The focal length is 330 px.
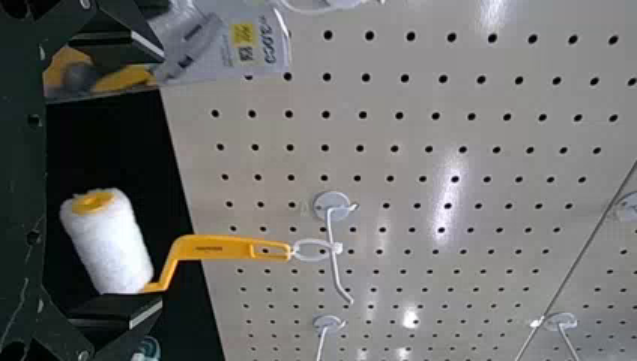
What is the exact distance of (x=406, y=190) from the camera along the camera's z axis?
0.293m

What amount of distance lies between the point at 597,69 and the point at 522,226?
0.489 feet

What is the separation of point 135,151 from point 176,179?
44 mm

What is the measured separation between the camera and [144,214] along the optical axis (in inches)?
13.06

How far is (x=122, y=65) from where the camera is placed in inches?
5.81

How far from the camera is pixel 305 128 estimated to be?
26.1 centimetres

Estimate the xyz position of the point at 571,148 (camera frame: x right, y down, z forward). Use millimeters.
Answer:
(214, -26, 272)

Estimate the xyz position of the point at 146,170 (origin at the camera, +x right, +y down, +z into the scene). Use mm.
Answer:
(-164, -8, 307)

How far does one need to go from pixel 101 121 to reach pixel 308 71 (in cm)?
19.3

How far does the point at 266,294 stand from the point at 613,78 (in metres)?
0.368

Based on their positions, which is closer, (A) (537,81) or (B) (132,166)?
(A) (537,81)

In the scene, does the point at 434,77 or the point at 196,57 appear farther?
the point at 434,77

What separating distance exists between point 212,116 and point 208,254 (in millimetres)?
111

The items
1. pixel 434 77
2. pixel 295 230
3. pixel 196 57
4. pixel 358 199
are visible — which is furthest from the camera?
pixel 295 230

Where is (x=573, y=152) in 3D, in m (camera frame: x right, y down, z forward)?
(0.217, -0.023, 0.274)

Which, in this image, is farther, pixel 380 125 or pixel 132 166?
pixel 132 166

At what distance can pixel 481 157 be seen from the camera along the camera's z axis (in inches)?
10.86

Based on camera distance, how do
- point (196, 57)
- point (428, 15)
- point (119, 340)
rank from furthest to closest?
point (428, 15) → point (196, 57) → point (119, 340)

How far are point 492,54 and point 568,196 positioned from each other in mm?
163

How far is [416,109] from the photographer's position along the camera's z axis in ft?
0.831

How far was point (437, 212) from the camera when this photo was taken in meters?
0.306

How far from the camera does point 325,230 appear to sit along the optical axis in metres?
0.317

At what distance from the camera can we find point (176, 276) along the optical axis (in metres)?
0.382
